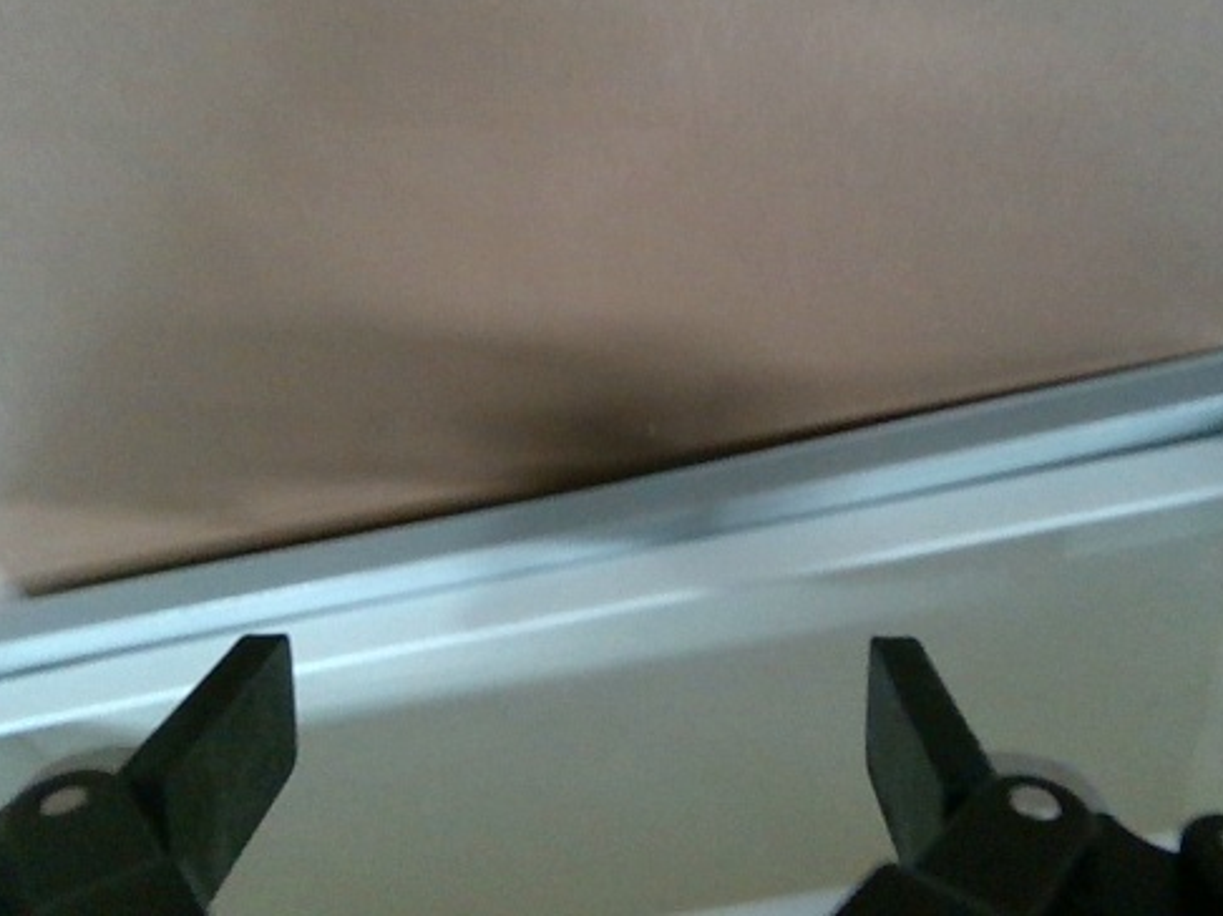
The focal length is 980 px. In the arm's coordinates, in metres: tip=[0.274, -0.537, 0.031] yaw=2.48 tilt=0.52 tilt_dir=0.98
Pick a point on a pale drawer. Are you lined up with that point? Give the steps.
Pale drawer: at (660, 567)
Where the gripper would land: (581, 601)
Error right in the picture ≈ 0.015 m
Error up in the picture ≈ 0.004 m
Picture right, in the arm's axes = (cos(yaw), sin(yaw)) = (cos(2.48), sin(2.48)) = (-0.789, 0.614)
Picture up, in the arm's axes = (-sin(yaw), cos(yaw)) = (-0.614, -0.789)
Move = error right · picture right + error up · picture up = 0.015 · (-0.789, 0.614) + 0.004 · (-0.614, -0.789) = (-0.014, 0.006) m
New position = tip + move = (0.274, -0.537) + (-0.014, 0.006) = (0.260, -0.531) m
Length of the move = √((-0.014)² + 0.006²) = 0.015 m
Lined up (within 0.02 m)? 0.015 < 0.02, so yes
